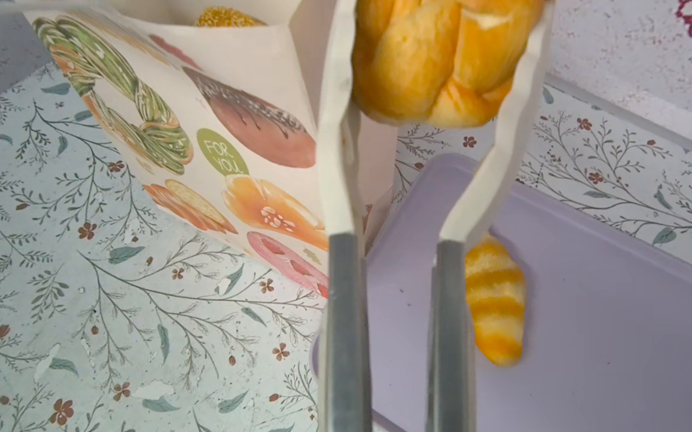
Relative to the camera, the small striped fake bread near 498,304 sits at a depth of 0.33 m.
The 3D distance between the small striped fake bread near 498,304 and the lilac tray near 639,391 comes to 0.14 m.
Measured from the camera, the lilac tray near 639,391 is 0.31 m away.
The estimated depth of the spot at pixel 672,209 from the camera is 0.39 m.
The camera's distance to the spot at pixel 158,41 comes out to 0.19 m.
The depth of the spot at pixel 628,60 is 0.47 m.
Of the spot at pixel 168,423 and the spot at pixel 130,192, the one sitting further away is the spot at pixel 130,192.
